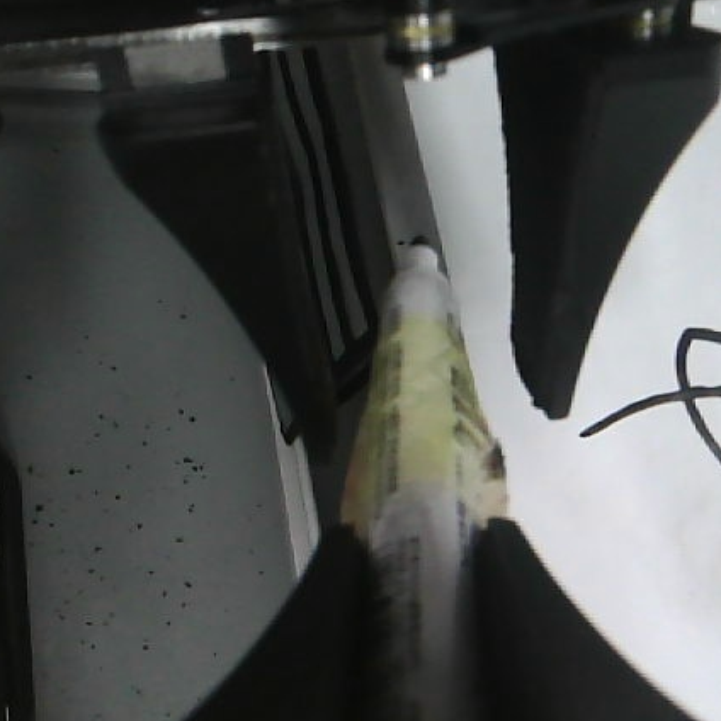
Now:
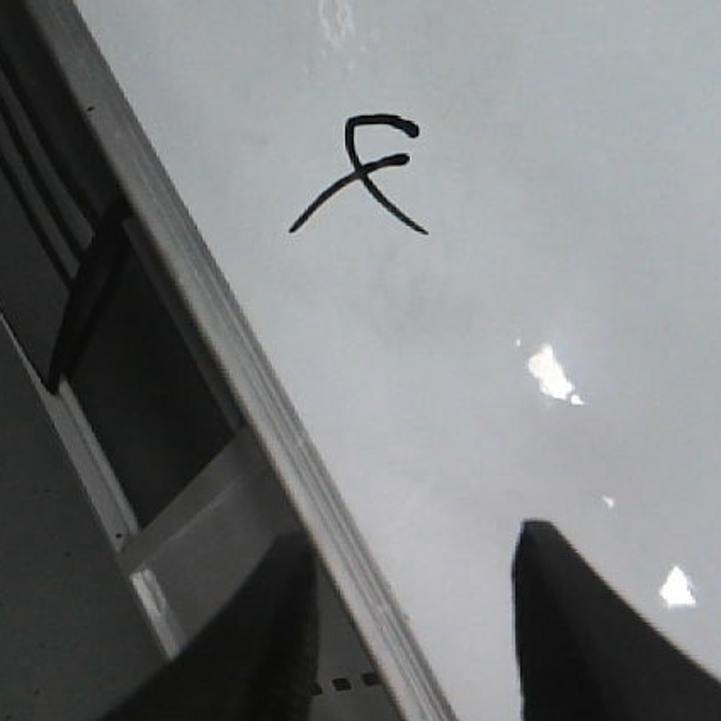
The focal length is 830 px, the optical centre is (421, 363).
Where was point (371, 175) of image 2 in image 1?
[699, 402]
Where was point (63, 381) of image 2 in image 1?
[299, 438]
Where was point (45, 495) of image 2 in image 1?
[255, 509]
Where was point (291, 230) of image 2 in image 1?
[583, 434]
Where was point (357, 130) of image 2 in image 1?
[695, 344]
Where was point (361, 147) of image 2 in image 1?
[694, 365]
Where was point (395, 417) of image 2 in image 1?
hidden
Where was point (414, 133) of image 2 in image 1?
out of view
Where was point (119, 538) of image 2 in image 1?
hidden
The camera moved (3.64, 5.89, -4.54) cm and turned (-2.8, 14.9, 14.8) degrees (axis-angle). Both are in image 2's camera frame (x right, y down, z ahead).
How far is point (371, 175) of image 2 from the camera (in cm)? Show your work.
Same point in image 1: (699, 402)
Lens distortion: small
Corrected for the turn = (699, 402) rotated by (2.8, -14.9, -14.8) degrees = (471, 319)
Shift in y = 319 - 175 = 144 px
Pixels from centre = 319 - 363 = -44 px
Depth = (focal length · move down - pixels from centre · move ahead) / shift = (830 · 5.89 - (-44) · (-4.54)) / 144 = (4888.7 - 199.76) / 144 = 4688.94 / 144 = 32.6 cm
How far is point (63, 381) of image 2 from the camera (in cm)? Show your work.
Same point in image 1: (299, 438)
Lens distortion: small
Corrected for the turn = (299, 438) rotated by (2.8, -14.9, -14.8) degrees = (88, 461)
Shift in y = 461 - 381 = 80 px
Pixels from centre = 461 - 363 = 98 px
Depth = (focal length · move down - pixels from centre · move ahead) / shift = (830 · 5.89 - 98 · (-4.54)) / 80 = (4888.7 - (-444.92)) / 80 = 5333.62 / 80 = 66.7 cm
